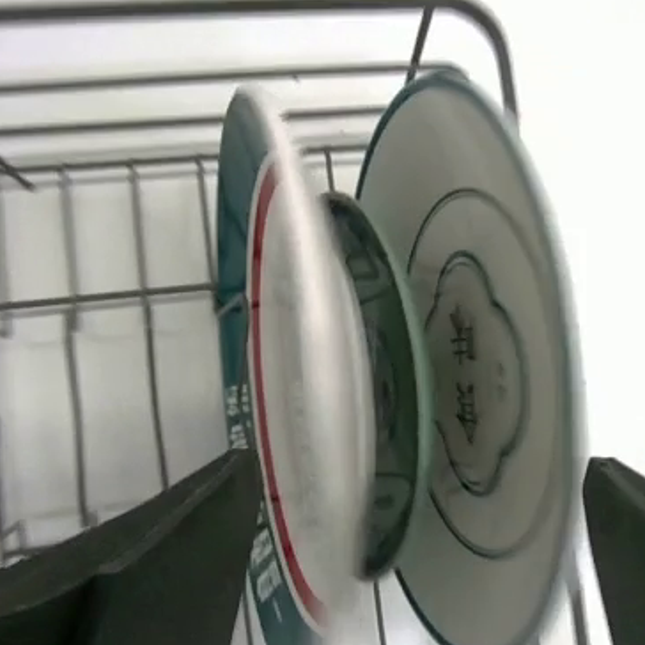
Is the white round plate at (449, 190) left or right of the robot hand? right
Would the dish rack at (23, 222) remain out ahead of the end effector after it moves 100 millimeters forward? (Y/N) Y
Ignoring left-right and up-down, how far ahead of the fingers along the tool axis is the white round plate at (449, 190)? Measure in mm. 124 millimeters
